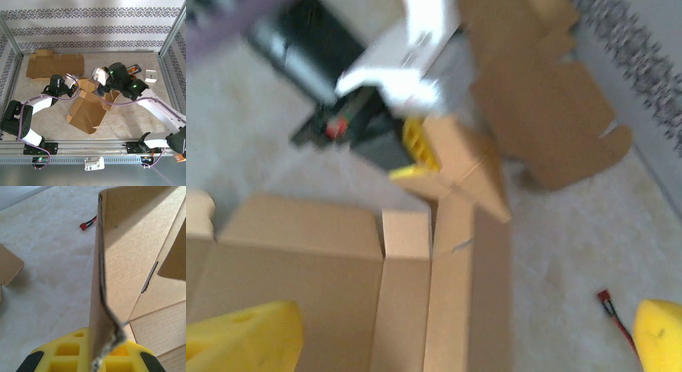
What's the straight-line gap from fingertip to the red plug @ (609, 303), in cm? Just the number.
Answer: 37.9
